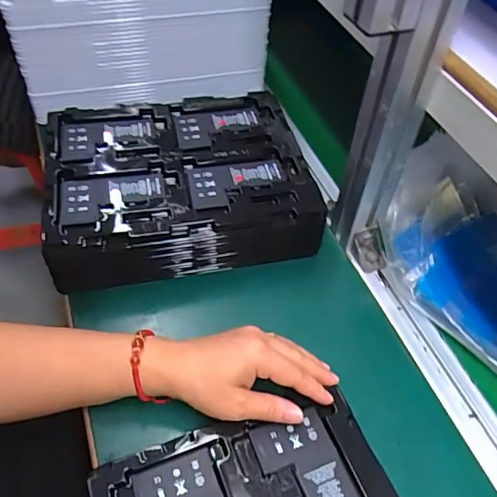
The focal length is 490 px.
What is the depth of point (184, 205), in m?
0.523
